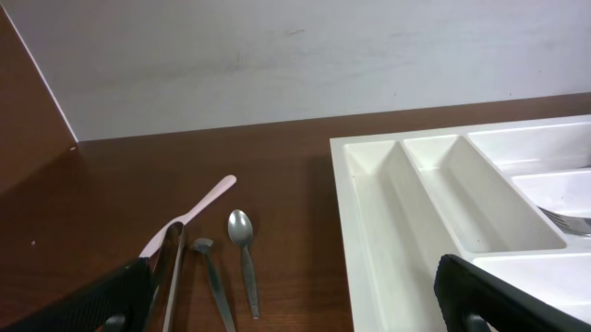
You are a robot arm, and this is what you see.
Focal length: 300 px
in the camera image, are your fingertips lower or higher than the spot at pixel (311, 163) lower
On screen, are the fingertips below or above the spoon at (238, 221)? below
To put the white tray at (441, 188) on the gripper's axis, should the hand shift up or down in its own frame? down
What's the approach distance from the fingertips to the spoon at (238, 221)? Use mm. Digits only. 200
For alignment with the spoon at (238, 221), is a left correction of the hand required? yep
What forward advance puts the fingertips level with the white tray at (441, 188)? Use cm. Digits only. 26.0
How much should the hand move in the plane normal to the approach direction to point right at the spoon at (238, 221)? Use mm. left: 64 / down: 128
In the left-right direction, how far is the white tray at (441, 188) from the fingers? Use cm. right: 18.5
